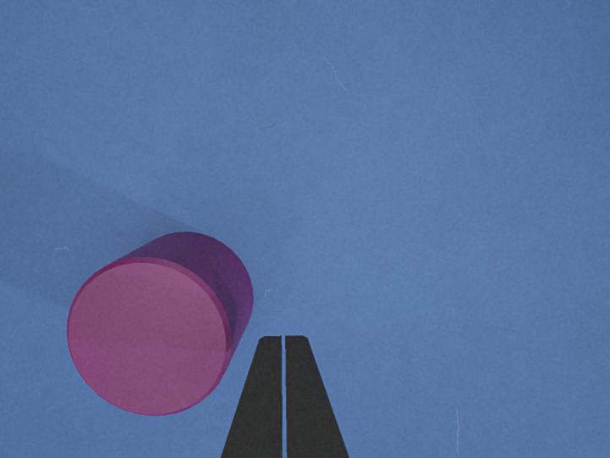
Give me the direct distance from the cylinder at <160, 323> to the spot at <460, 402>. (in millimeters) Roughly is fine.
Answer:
95
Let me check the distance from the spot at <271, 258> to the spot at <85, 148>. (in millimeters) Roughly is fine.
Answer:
64
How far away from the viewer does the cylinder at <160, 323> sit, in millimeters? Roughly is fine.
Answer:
116
